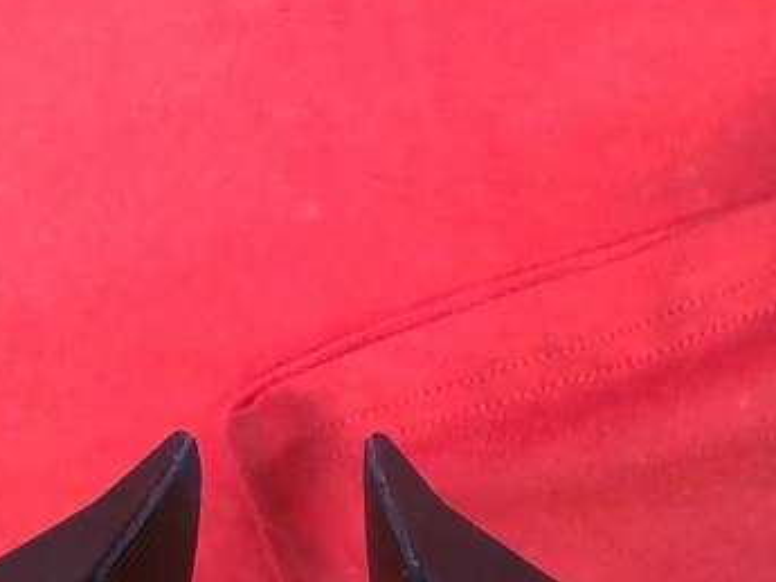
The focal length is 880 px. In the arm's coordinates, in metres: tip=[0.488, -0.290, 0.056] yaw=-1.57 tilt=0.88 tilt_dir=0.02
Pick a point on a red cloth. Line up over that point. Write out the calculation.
Red cloth: at (41, 131)
Where the gripper would land: (285, 436)
Offset right in the image ≈ -0.049 m
Offset up in the image ≈ 0.062 m
Image right, in the arm's axes = (cos(yaw), sin(yaw)) = (cos(-1.57), sin(-1.57)) = (0.001, -1.000)
Image up, in the arm's axes = (-sin(yaw), cos(yaw)) = (1.000, 0.001)
Move = offset right * image right + offset up * image up = -0.049 * (0.001, -1.000) + 0.062 * (1.000, 0.001) = (0.062, 0.049) m
Goal = tip + move = (0.488, -0.290) + (0.062, 0.049) = (0.550, -0.241) m
Distance to move = sqrt(0.062^2 + 0.049^2) = 0.079 m
Already lined up (within 0.02 m)? 0.079 >= 0.02, so no
